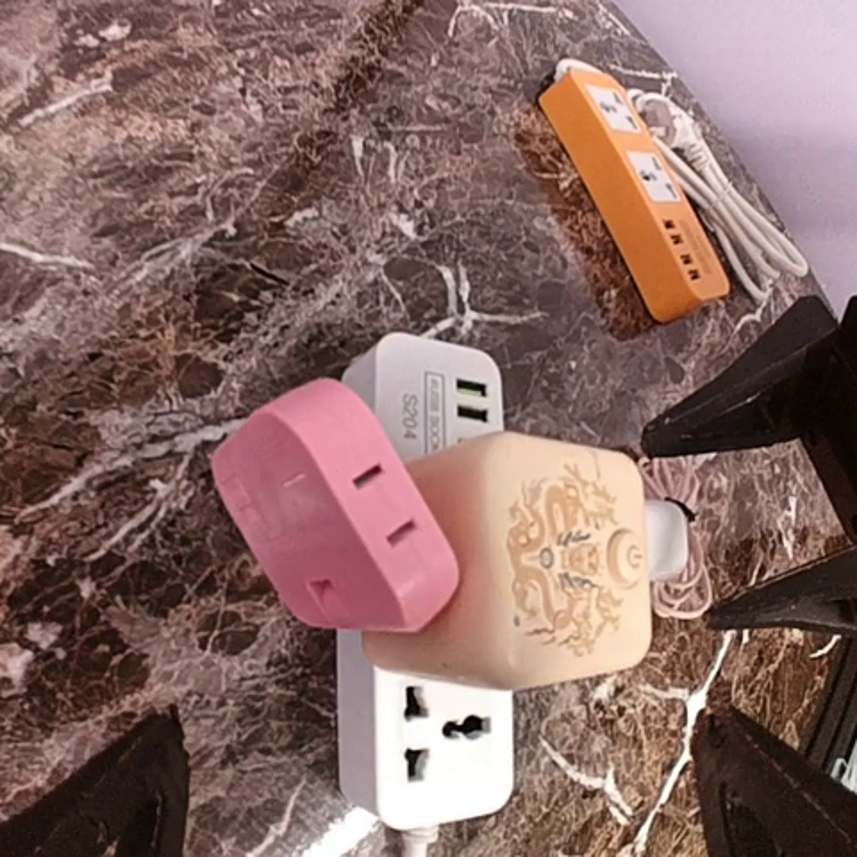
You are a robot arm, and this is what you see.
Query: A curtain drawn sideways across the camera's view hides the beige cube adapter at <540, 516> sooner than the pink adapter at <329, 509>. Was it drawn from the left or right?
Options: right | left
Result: right
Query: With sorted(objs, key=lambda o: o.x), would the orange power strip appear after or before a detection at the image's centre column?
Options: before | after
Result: after
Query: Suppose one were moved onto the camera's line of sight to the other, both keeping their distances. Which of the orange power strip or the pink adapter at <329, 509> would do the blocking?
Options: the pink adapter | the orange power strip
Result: the pink adapter
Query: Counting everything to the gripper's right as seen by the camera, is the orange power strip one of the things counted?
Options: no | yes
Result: yes
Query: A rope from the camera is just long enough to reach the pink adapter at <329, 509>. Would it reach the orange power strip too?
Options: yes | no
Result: no
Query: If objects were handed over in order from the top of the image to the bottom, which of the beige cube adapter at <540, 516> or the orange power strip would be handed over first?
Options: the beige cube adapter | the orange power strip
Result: the orange power strip
